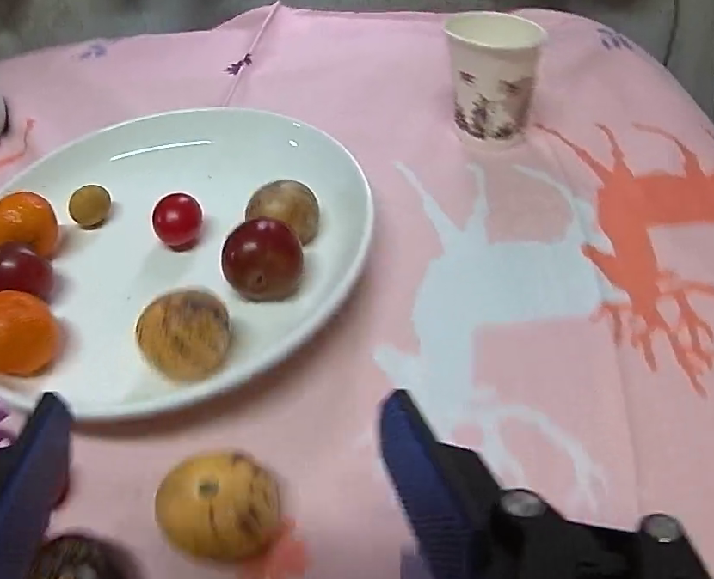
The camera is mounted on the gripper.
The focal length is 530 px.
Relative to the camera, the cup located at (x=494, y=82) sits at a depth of 31.8 cm.
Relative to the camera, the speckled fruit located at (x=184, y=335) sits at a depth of 20.9 cm.
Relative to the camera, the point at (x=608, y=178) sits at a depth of 32.4 cm.
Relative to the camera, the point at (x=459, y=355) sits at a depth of 24.6 cm.
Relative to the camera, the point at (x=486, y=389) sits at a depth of 23.2 cm.
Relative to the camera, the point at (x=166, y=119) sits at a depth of 35.7 cm.
